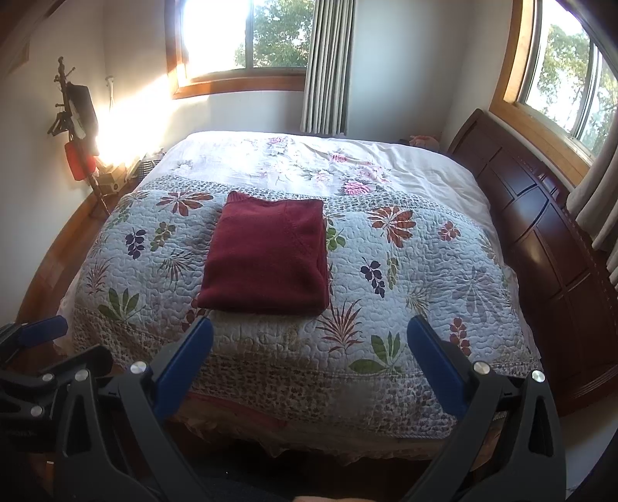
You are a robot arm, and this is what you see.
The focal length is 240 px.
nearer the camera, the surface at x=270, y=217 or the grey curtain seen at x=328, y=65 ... surface at x=270, y=217
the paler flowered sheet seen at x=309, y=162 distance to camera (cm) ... 119.0
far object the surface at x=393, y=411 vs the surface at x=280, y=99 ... surface at x=280, y=99
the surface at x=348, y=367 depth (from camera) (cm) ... 39.4
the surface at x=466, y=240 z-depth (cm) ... 59.4
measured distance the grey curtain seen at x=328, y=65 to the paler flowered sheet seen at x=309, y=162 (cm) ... 98.6
